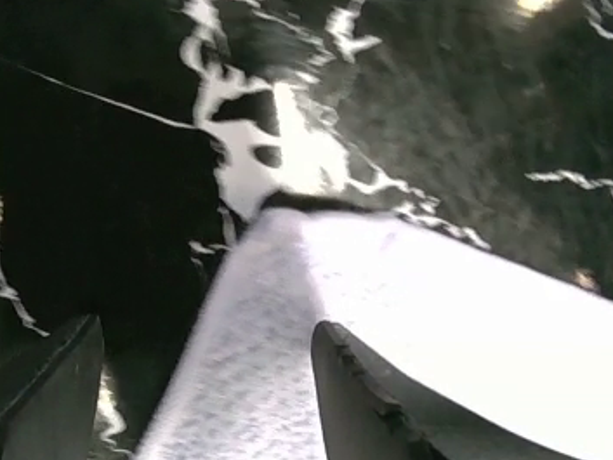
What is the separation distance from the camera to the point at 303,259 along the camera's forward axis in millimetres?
153

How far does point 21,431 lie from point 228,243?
2.68 inches

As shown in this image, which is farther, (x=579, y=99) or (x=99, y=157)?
(x=579, y=99)

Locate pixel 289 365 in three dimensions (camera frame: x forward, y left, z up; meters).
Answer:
(0.160, 0.004, -0.032)

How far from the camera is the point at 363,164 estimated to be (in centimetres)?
15.0

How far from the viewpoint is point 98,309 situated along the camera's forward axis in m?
0.146

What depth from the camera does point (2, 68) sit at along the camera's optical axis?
12.6cm

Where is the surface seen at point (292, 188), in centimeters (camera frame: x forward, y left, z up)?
(14.8, 0.3, 0.9)

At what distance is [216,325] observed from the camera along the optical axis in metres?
0.153

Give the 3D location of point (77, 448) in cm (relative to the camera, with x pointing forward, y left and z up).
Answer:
(12.4, 4.4, -4.2)

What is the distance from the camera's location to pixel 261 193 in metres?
0.146

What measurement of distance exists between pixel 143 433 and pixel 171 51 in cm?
8.9

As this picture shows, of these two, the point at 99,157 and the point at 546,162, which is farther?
the point at 546,162

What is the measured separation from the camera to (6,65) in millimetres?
126

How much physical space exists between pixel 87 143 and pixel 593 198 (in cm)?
11.5

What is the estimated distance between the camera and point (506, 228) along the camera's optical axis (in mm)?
163

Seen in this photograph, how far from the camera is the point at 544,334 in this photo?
17.5 centimetres

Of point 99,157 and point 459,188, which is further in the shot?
point 459,188

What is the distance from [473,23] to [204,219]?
69 mm

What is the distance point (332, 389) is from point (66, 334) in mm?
53
